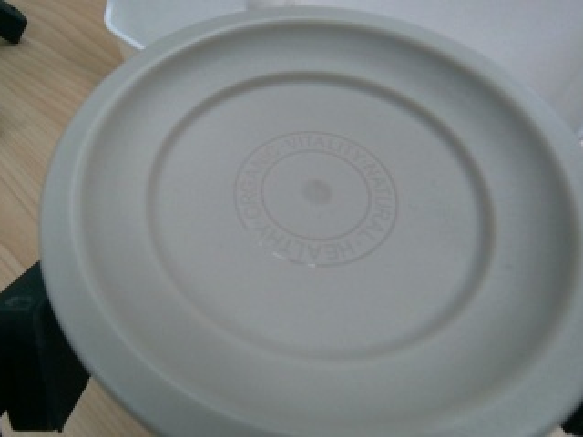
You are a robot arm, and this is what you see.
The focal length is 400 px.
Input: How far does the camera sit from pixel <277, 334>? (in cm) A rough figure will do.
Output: 6cm
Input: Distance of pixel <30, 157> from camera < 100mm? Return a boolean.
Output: False
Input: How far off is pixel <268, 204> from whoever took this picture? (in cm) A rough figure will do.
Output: 8cm
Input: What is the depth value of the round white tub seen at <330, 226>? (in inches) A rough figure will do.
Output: 3in
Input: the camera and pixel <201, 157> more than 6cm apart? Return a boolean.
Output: True
